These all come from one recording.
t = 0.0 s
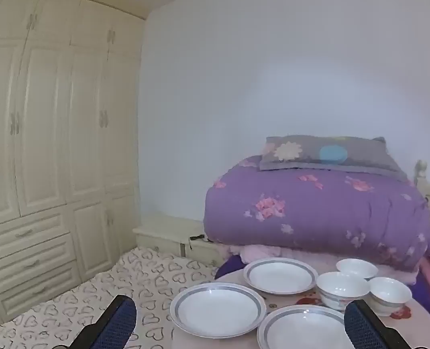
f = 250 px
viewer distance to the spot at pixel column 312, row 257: 0.84 meters
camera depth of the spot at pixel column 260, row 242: 0.91 meters
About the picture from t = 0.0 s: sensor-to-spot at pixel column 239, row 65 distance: 1.56 meters
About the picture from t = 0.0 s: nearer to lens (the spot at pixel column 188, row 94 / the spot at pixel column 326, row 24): The spot at pixel column 326, row 24
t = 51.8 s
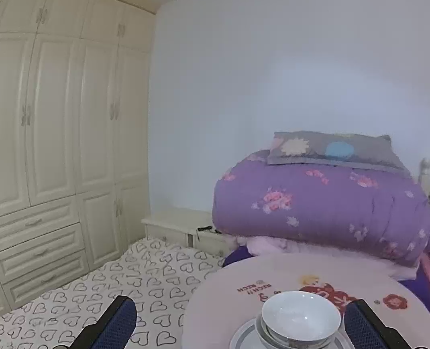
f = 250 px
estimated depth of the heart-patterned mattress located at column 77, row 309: 1.07 meters
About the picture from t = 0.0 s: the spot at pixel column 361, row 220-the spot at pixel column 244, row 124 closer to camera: The spot at pixel column 361, row 220
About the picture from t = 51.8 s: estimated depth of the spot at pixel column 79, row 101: 1.77 meters
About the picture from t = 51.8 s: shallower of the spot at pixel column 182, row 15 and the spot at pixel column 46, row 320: The spot at pixel column 46, row 320
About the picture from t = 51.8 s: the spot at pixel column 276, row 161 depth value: 1.10 meters
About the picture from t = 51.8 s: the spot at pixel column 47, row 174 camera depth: 1.57 meters
